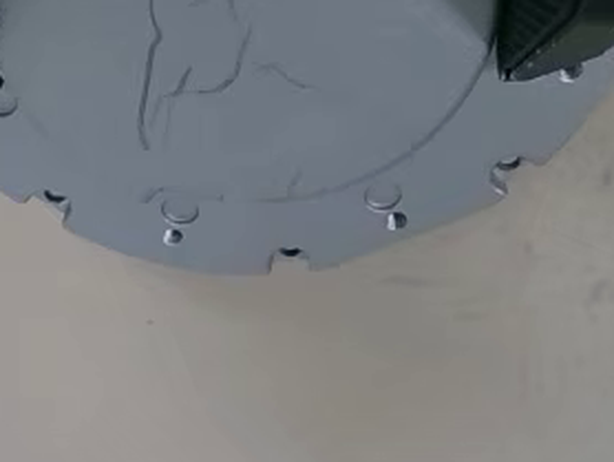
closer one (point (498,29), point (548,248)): Point (498,29)
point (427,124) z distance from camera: 10.0 cm
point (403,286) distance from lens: 16.1 cm
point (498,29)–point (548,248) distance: 7.1 cm
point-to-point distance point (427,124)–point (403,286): 6.5 cm
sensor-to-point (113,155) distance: 10.3 cm
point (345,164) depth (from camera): 10.3 cm
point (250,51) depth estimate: 9.3 cm
